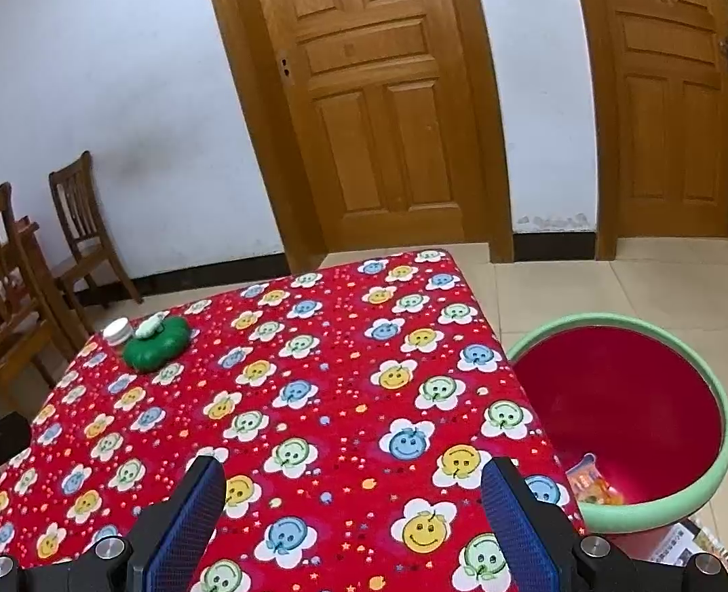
- The spot at pixel (252, 215) or the colourful wrapper at (594, 481), which one's closer?
= colourful wrapper at (594, 481)
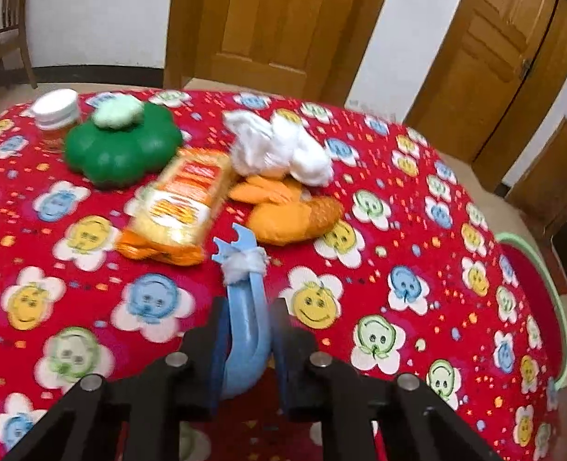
- The snack packet at (182, 204) or the blue plastic strip at (246, 325), which one's closer?
= blue plastic strip
